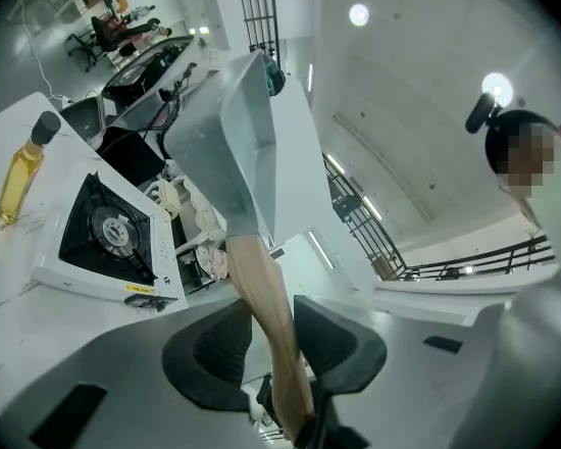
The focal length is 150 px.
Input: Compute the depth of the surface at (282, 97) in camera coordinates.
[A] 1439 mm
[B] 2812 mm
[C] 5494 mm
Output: B
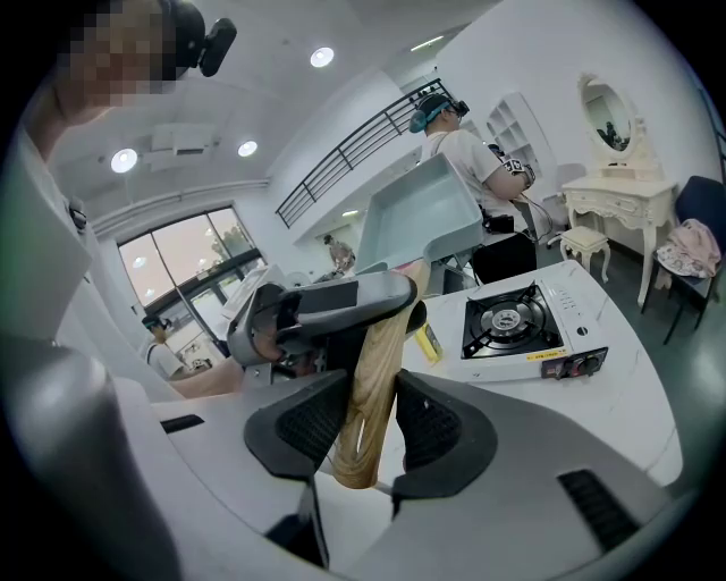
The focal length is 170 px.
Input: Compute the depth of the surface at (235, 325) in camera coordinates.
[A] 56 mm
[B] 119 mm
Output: B
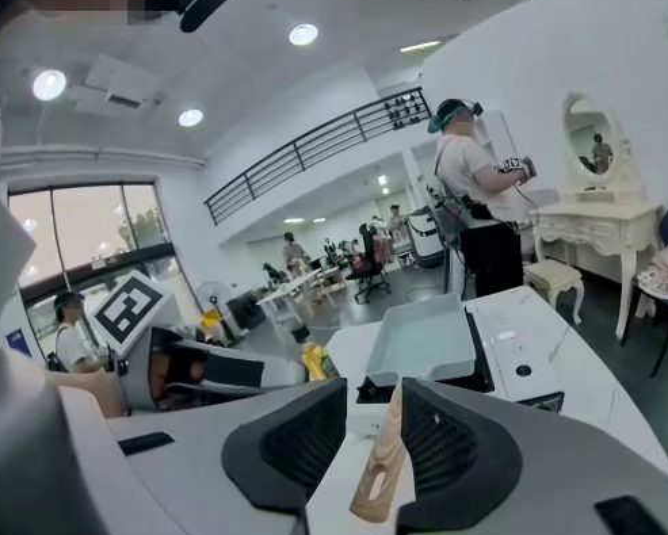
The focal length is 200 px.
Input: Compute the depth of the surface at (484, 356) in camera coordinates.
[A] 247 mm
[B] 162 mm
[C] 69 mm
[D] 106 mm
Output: A
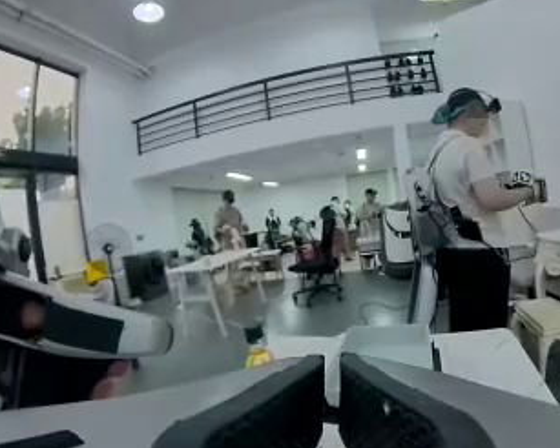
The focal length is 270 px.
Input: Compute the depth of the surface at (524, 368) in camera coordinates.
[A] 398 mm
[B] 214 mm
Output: A
